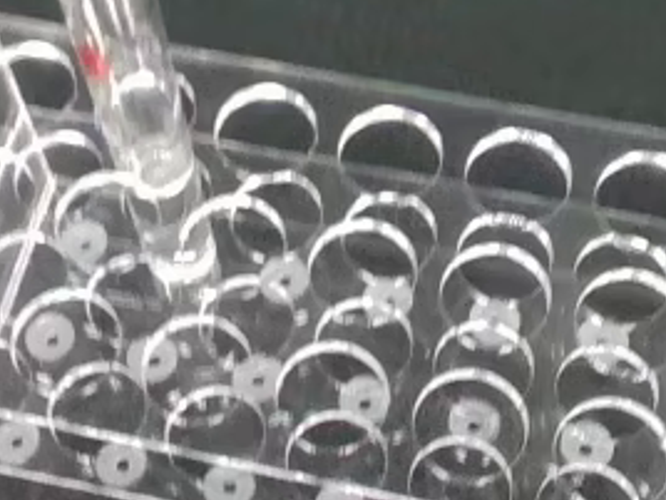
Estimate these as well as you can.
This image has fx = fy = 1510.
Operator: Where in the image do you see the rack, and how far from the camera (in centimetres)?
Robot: <540, 431>, 32.5cm
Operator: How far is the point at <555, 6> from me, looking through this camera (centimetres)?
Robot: 37.9cm
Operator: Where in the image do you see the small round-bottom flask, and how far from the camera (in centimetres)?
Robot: not in frame
